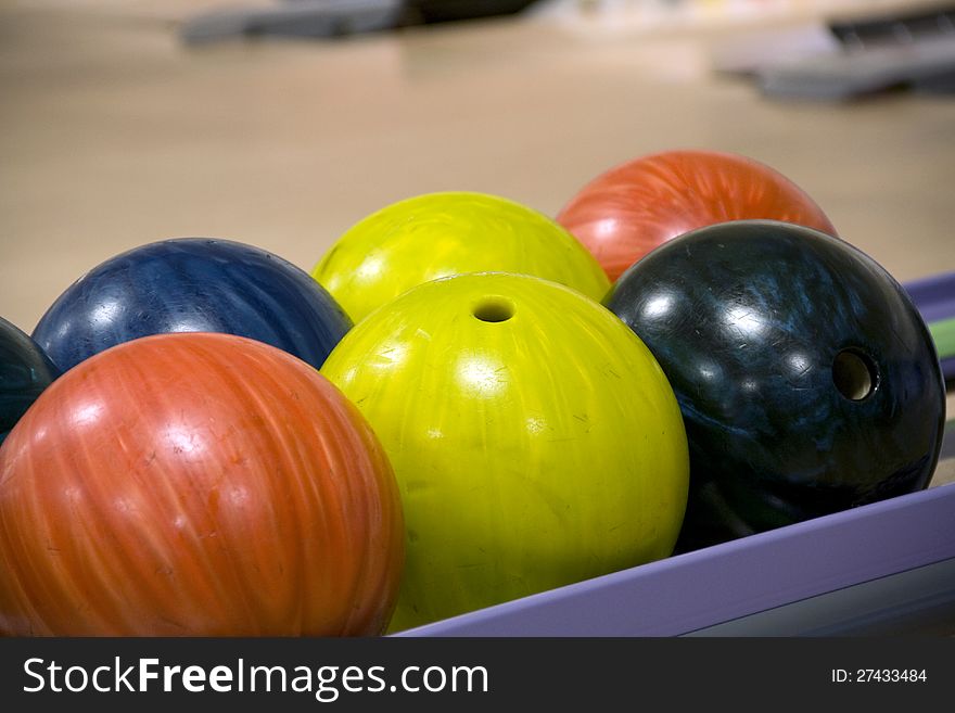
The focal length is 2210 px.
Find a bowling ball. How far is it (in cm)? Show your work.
Position in the image: (514, 440)
Endpoints: (397, 300), (622, 567)
Size in pixels = sqrt((622 - 397)**2 + (567 - 300)**2) = 349 px
Actual size ~ 20.8 cm
Depth = focal length * actual size / size in pixels = 2210 * 20.8 / 349 = 131.7 cm
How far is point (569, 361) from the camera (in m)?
1.313
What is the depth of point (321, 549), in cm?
121.6
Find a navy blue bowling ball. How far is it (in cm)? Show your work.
Position in the image: (787, 373)
Endpoints: (679, 237), (885, 497)
Size in pixels = sqrt((885 - 679)**2 + (497 - 237)**2) = 332 px
Actual size ~ 20.9 cm
Depth = focal length * actual size / size in pixels = 2210 * 20.9 / 332 = 139.1 cm
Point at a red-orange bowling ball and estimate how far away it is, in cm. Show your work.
Position in the image: (678, 202)
Endpoints: (557, 219), (798, 187)
Size in pixels = sqrt((798 - 557)**2 + (219 - 187)**2) = 243 px
Actual size ~ 18.4 cm
Depth = focal length * actual size / size in pixels = 2210 * 18.4 / 243 = 167.3 cm
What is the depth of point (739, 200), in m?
1.651
